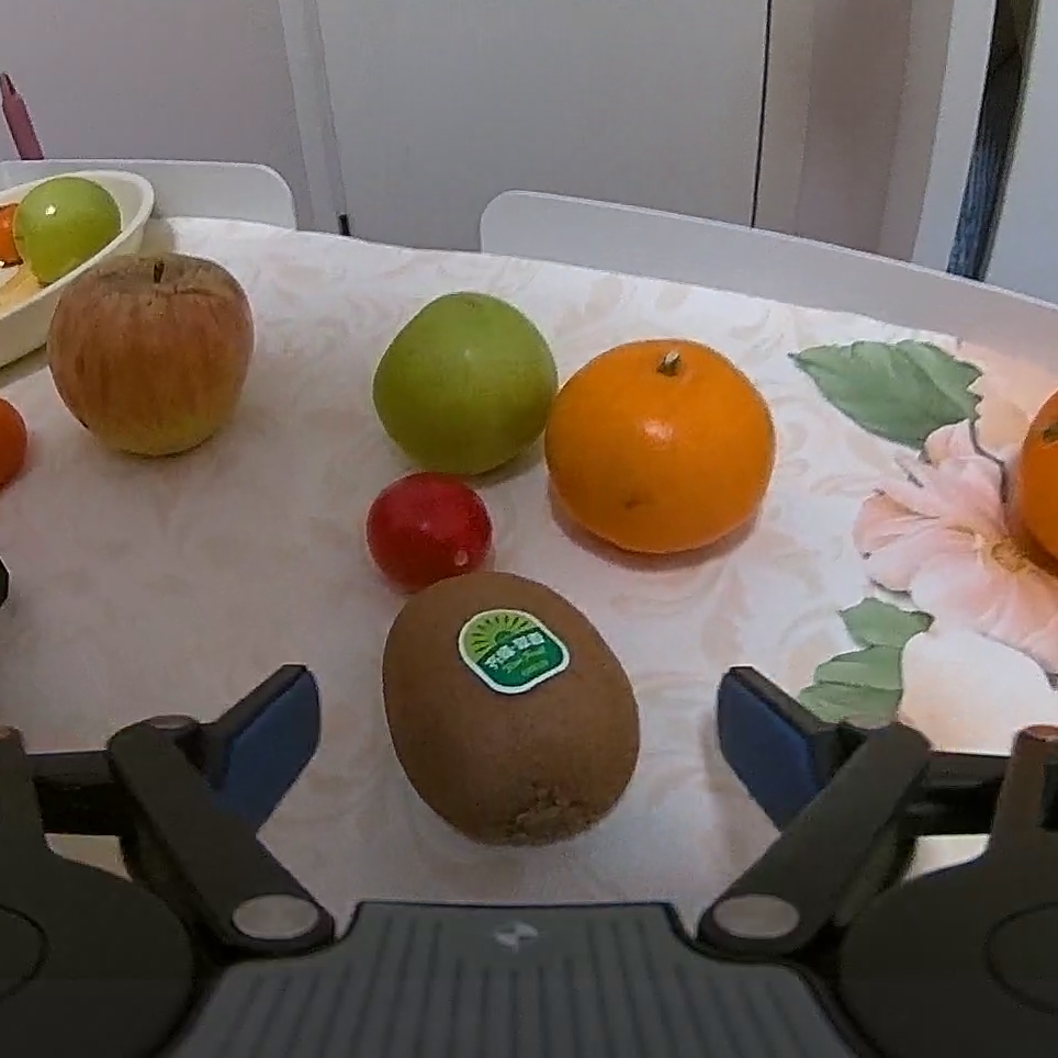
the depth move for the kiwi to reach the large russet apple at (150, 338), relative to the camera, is farther
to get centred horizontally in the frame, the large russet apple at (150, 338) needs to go right.
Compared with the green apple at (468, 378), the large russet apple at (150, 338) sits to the left in the photo.
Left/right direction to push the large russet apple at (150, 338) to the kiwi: right.
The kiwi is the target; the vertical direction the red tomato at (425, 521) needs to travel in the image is down.
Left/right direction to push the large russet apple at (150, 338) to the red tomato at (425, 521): right.
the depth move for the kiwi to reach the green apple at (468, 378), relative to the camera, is farther
